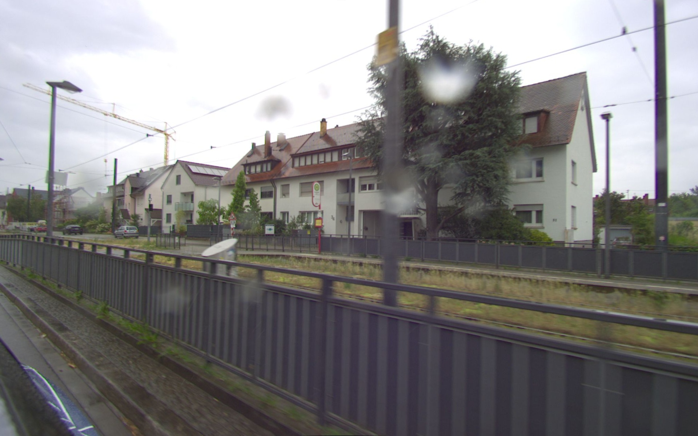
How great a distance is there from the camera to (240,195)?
118 feet

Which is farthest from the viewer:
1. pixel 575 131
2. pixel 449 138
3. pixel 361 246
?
pixel 575 131

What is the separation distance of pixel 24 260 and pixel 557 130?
25.0 m

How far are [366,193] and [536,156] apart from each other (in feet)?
42.8

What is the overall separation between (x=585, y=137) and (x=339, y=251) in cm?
2080

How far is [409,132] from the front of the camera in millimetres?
2087

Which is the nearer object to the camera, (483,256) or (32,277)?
(32,277)

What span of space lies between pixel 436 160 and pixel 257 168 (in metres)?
27.0

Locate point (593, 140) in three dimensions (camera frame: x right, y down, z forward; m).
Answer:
(19.08, -5.67, 27.64)

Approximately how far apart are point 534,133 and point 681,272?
14.9m

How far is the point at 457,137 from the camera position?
1906 centimetres

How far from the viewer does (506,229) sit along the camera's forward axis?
20531 millimetres

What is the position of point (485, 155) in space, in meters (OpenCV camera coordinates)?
(7.39, -3.12, 18.91)

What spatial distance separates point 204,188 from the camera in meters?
52.1

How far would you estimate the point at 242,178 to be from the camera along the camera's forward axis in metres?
36.4

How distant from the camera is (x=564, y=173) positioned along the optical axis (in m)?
21.0

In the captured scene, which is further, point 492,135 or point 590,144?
point 590,144

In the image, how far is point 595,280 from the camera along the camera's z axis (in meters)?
8.62

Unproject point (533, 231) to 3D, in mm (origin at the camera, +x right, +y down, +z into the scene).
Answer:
(10954, 828, 20942)

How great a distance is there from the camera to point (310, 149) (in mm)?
39205

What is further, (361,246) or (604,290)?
(361,246)

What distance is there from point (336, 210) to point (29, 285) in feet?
84.0

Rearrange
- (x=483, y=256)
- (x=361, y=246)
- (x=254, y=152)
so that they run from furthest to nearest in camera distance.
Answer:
(x=254, y=152)
(x=361, y=246)
(x=483, y=256)
